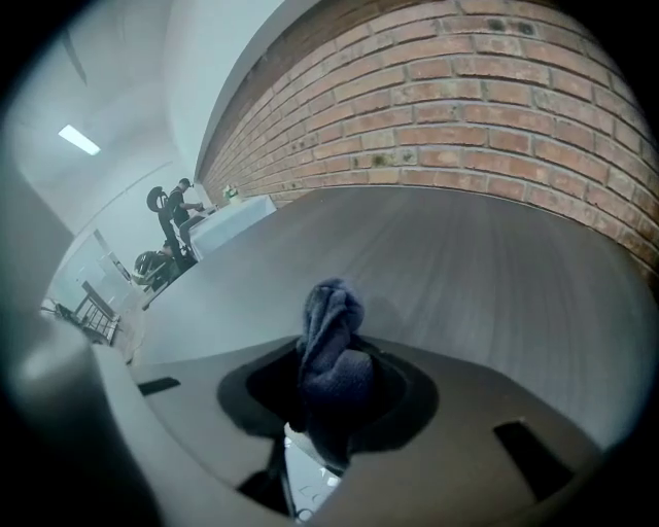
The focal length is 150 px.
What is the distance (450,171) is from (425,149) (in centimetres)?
9.0

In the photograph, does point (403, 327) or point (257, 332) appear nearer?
point (403, 327)

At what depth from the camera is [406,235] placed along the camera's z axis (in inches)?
9.95

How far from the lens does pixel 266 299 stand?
22.4 centimetres

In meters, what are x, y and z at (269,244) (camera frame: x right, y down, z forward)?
(-0.143, -0.039, 0.368)

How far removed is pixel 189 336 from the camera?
197 mm

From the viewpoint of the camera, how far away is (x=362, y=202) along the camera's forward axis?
1.366 ft

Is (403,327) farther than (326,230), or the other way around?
(326,230)

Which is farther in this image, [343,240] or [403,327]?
[343,240]

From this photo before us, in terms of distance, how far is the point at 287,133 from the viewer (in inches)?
23.27

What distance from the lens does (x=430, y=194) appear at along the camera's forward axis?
355 millimetres

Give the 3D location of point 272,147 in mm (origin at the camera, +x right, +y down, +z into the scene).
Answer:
(-300, -618, 715)

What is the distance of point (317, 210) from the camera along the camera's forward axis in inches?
17.90

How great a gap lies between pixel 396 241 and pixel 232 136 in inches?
54.85

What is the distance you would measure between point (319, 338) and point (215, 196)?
3.128 meters

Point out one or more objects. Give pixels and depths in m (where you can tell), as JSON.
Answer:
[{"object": "dark blue cloth", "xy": [330, 310], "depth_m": 0.096}, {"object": "brick wall", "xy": [493, 83]}]

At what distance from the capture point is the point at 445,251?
0.198m

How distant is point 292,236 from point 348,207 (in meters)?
0.173
